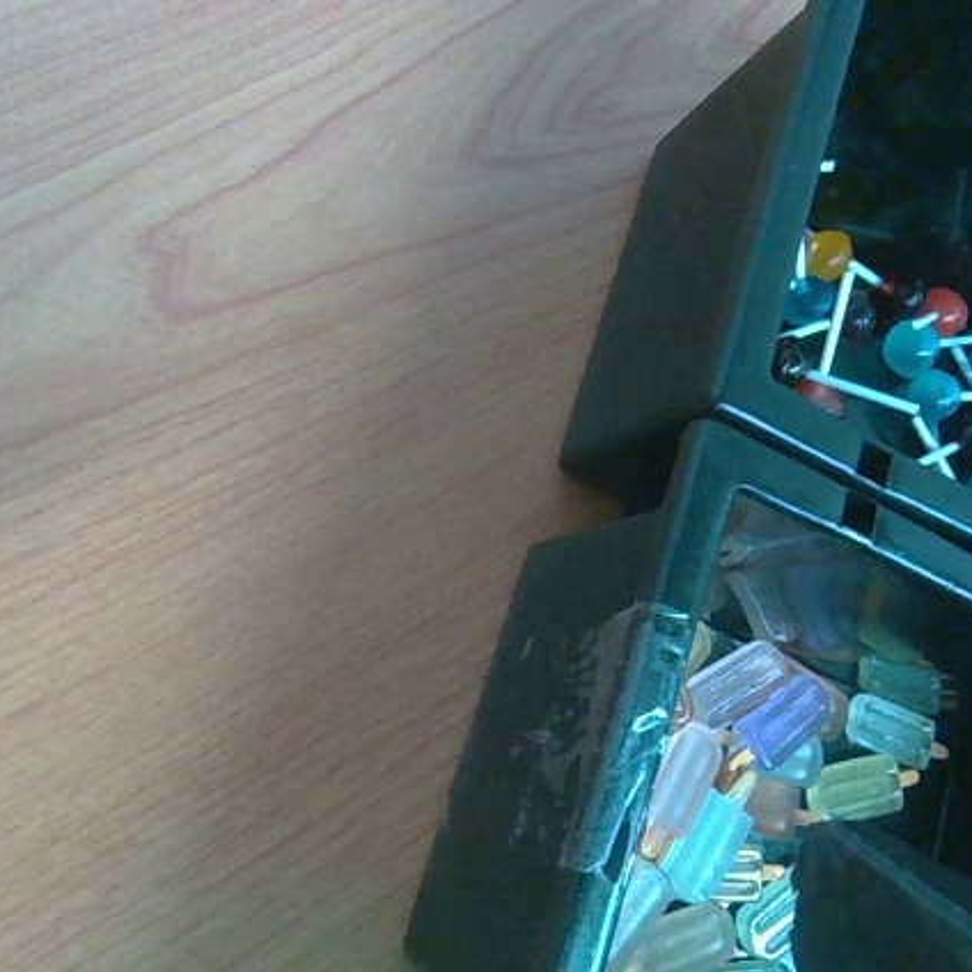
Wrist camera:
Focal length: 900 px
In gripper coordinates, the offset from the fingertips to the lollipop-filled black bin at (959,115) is 13.7 centimeters right, 7.7 centimeters up and 16.3 centimeters forward.
